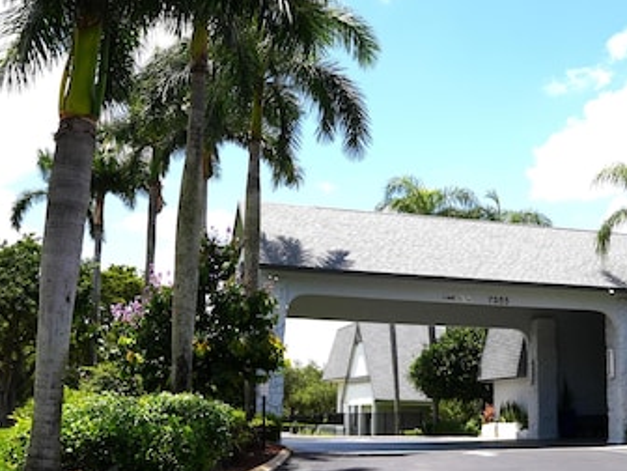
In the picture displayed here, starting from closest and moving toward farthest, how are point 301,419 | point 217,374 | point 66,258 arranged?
point 66,258 < point 217,374 < point 301,419

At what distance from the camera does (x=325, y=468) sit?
803 inches

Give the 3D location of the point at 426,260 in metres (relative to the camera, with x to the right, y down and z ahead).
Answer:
(3.96, 0.88, 31.63)

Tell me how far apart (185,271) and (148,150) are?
60.1 ft

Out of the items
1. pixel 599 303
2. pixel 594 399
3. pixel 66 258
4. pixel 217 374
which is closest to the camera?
pixel 66 258

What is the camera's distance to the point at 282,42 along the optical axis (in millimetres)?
14459

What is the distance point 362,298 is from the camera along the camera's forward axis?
3159cm

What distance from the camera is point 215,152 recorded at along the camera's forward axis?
29809mm

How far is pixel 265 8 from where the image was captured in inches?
538

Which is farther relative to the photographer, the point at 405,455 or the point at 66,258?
the point at 405,455

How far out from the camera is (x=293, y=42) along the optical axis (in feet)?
47.7

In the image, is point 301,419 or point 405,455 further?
point 301,419

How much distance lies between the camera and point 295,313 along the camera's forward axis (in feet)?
123

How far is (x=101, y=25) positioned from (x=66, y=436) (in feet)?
20.4

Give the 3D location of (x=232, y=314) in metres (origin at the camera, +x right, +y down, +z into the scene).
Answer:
(-1.88, 1.84, 21.16)

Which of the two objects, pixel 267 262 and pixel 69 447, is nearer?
pixel 69 447

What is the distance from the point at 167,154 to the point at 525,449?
15.2m

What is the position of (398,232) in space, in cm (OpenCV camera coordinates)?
(314, -10, 3339)

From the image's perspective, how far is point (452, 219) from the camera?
35954 millimetres

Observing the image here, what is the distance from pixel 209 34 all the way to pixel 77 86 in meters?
7.09

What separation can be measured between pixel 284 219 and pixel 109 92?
51.5 ft

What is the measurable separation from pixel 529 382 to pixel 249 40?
2457 cm

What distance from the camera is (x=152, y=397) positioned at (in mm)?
15770
